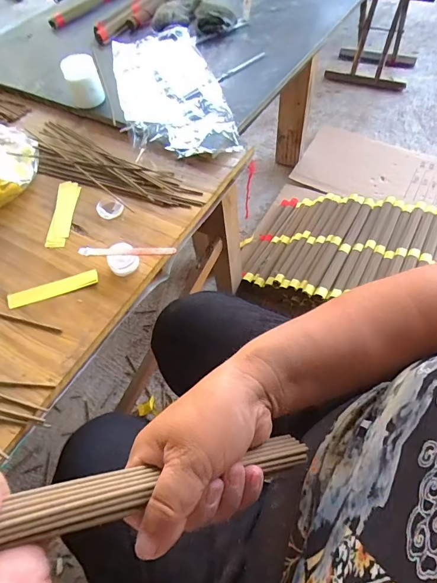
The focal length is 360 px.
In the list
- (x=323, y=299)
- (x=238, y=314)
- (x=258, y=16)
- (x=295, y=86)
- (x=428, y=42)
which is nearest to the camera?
(x=238, y=314)

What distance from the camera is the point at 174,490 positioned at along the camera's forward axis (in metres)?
0.19

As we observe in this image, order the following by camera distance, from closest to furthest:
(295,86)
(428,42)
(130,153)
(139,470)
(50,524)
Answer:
(50,524) → (139,470) → (130,153) → (295,86) → (428,42)

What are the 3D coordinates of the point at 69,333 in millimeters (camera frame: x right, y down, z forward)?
(-175, 50, 428)

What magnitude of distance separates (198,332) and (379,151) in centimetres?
101.6

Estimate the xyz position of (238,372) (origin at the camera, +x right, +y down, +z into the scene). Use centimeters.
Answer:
(1.3, 5.2, 23.3)

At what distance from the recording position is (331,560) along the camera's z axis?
0.18 m

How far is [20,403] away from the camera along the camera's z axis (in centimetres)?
38.2

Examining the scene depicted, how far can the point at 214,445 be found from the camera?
0.20m

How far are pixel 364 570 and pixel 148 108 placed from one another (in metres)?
0.65

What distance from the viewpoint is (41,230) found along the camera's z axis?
0.52 metres

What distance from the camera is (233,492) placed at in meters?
0.21

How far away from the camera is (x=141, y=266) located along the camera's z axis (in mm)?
473

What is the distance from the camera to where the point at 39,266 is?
0.49 meters

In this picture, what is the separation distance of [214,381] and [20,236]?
425 millimetres

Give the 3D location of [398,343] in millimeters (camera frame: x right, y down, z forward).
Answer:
(127, 37, 257)

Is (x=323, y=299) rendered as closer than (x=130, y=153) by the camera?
No

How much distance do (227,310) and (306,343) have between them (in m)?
0.23

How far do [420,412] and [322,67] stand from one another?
1702 millimetres

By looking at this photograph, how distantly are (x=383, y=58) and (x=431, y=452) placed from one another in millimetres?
1755

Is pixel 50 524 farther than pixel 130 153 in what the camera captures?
No

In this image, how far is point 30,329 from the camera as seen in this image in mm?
433
